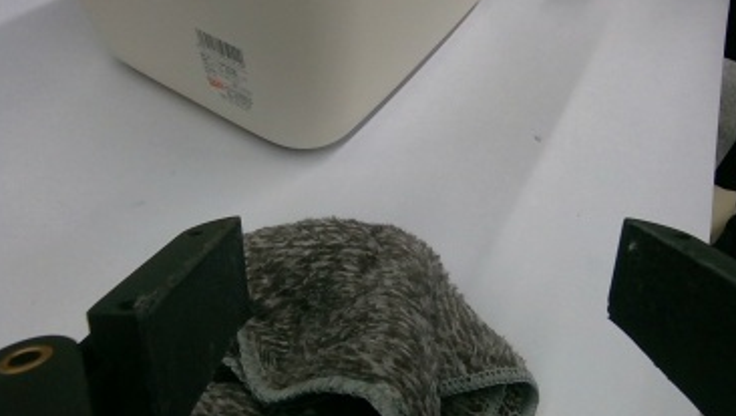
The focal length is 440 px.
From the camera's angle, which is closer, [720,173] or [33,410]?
[33,410]

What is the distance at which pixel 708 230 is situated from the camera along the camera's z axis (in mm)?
222

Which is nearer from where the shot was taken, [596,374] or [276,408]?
[276,408]

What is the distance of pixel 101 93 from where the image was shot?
253mm

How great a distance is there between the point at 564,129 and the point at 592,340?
132 millimetres

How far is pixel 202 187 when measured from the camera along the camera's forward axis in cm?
21.9

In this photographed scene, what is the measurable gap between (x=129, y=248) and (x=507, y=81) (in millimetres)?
237

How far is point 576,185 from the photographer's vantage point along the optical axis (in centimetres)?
23.4

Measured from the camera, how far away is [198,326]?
7.5cm

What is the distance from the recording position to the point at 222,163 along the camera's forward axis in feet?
0.749

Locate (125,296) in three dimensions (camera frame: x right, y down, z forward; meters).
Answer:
(-0.035, 0.013, 0.065)

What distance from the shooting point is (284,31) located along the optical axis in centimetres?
16.3

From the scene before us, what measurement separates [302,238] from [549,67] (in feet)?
0.750

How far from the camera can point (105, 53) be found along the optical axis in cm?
27.3

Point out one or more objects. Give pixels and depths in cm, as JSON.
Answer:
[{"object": "cloth", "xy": [366, 350], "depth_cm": 11.2}]

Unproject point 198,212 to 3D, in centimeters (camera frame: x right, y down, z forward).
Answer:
(-8.0, 0.2, 21.1)

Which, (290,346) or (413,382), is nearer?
(413,382)

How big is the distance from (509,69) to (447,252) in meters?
0.154
